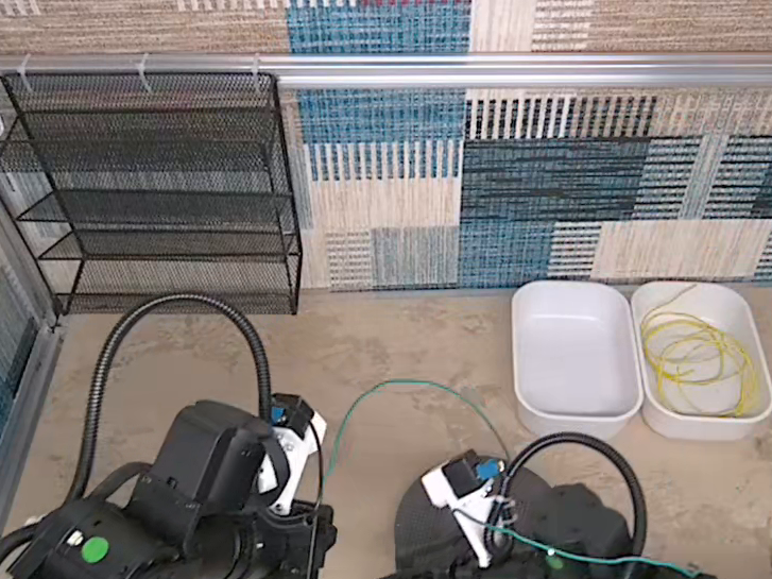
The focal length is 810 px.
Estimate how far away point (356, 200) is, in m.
1.151
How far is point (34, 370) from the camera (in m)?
1.206
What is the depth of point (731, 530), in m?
0.988
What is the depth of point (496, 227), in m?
1.201
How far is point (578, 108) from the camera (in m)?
1.056
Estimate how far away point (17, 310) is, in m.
1.196
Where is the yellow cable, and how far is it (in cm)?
(700, 369), 113.8 cm
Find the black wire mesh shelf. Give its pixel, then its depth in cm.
(127, 193), 112.7 cm
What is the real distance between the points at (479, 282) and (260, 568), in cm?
77.8
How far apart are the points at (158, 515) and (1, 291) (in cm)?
79.3
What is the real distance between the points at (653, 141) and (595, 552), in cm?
70.4
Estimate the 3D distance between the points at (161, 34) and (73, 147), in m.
0.218
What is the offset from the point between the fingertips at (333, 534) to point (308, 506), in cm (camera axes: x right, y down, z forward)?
-1.1, -4.1, -9.3
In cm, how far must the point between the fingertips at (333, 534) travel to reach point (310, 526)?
10.9
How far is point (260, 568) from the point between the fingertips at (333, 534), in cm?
12.6
